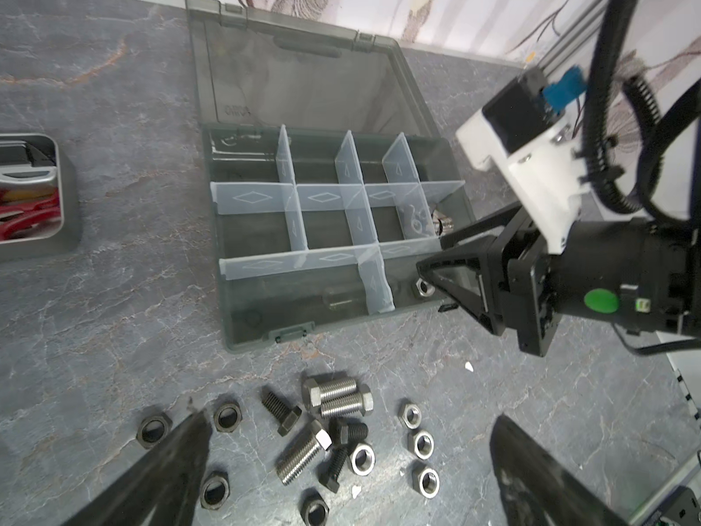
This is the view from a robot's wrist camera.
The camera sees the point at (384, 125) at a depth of 0.416 m.
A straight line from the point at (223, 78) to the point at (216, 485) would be 0.387 m long.
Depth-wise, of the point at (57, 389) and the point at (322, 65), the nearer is the point at (57, 389).
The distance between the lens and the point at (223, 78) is 0.342 m.
